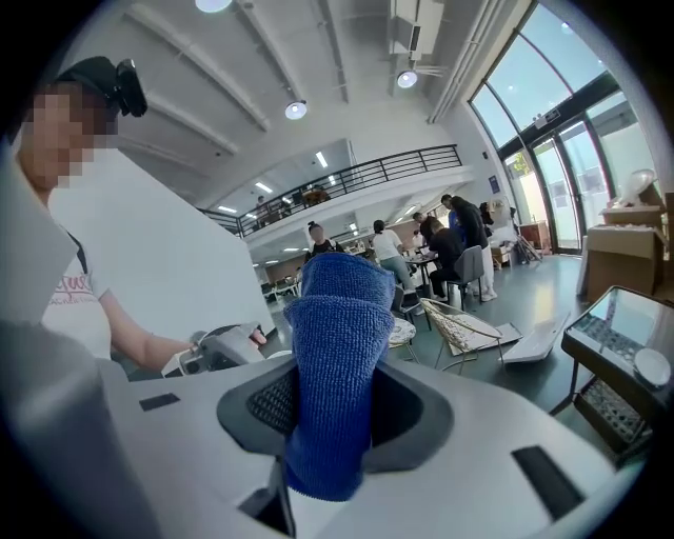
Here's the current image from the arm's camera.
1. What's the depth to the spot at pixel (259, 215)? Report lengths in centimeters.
Approx. 517.1 cm.
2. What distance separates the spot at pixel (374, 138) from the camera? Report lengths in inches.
Approx. 156.1 in.
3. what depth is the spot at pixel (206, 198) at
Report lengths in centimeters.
Approx. 499.6 cm.
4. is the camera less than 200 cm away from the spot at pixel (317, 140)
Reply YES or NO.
NO.
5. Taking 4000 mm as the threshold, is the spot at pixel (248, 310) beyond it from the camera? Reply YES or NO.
NO.
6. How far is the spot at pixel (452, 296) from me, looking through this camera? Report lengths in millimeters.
Approx. 2321 mm.
